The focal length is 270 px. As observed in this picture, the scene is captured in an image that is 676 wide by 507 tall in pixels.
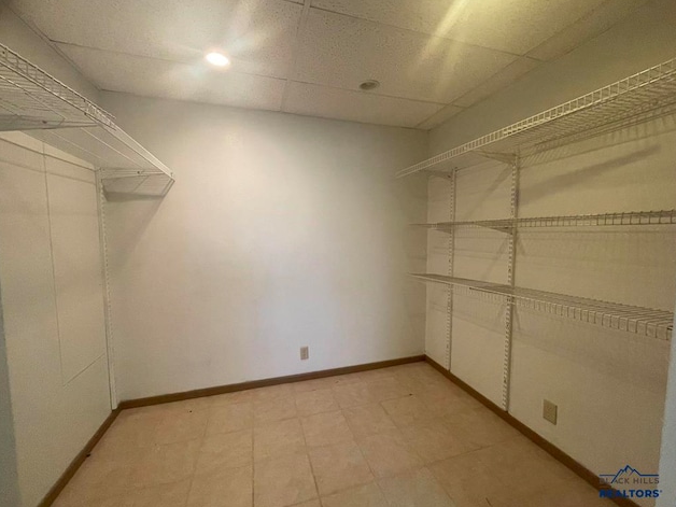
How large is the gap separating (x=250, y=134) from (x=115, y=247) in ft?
4.30

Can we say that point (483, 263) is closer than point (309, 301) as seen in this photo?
Yes

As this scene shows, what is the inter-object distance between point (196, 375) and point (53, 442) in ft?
2.84

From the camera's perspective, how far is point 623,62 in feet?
4.11

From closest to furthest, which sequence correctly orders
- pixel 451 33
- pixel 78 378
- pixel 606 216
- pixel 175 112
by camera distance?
pixel 606 216 → pixel 451 33 → pixel 78 378 → pixel 175 112

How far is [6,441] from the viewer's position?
1.12 metres

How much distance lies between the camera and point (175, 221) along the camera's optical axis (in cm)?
209

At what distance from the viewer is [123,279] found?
203cm

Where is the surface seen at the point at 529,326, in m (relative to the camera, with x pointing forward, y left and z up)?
(1.73, -1.23, -0.47)

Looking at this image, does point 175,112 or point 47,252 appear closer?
point 47,252

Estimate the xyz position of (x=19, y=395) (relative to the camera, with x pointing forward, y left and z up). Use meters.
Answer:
(1.20, 1.39, -0.62)

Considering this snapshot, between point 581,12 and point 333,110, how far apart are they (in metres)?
1.51

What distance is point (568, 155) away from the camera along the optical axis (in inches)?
58.8

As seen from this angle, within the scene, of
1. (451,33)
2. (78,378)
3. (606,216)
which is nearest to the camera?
(606,216)

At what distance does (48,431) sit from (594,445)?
2.78 metres

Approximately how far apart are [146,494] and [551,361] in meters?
2.34

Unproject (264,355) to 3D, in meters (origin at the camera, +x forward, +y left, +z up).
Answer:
(2.34, 0.63, -0.88)

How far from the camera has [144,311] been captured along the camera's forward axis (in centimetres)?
208

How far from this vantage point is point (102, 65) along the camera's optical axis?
5.25 feet

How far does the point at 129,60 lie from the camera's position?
1559mm

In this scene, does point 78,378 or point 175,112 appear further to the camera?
point 175,112

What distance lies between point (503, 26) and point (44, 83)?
182 cm

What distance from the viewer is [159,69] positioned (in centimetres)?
164
